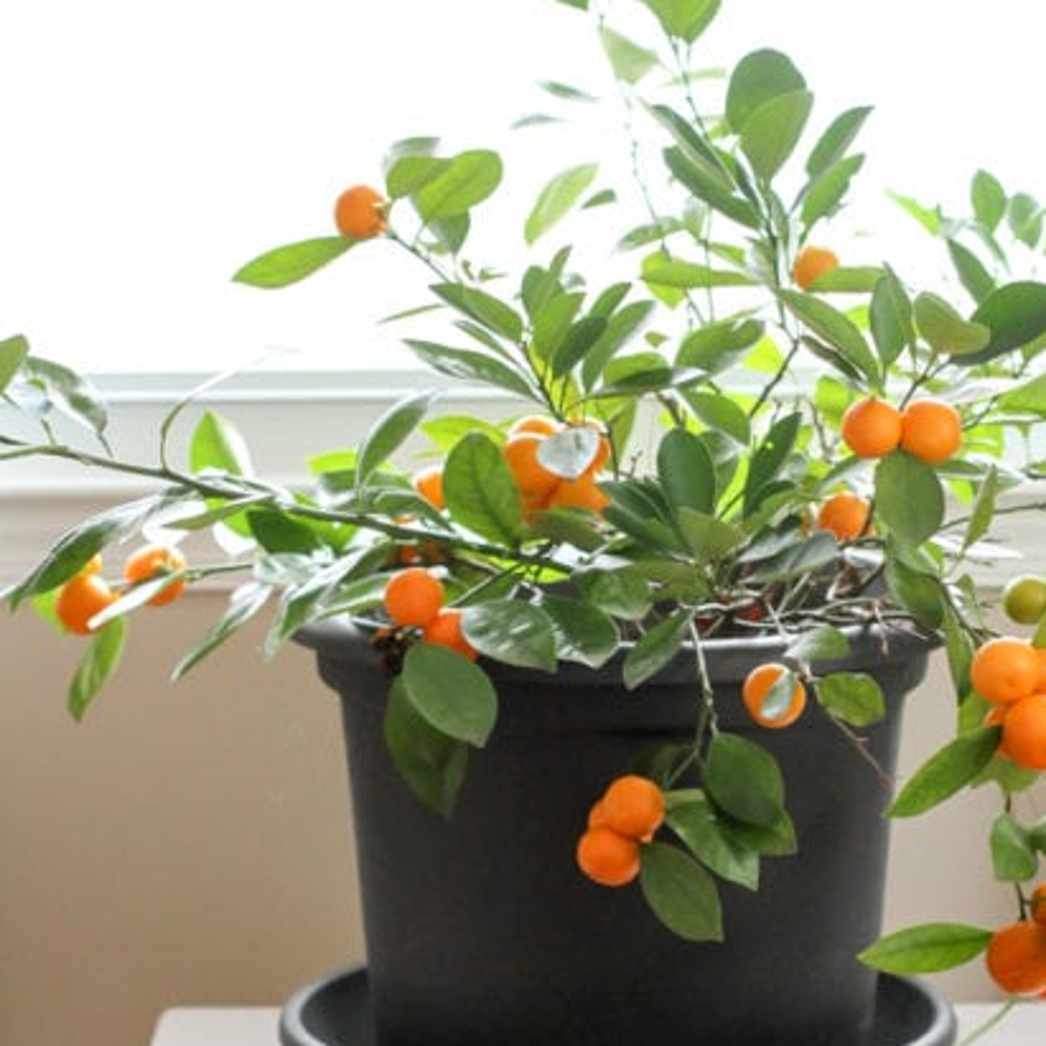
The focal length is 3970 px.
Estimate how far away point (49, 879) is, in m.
2.44
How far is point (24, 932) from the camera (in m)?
2.44
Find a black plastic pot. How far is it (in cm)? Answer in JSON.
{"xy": [601, 950], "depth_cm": 183.2}
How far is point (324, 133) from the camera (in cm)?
243.9
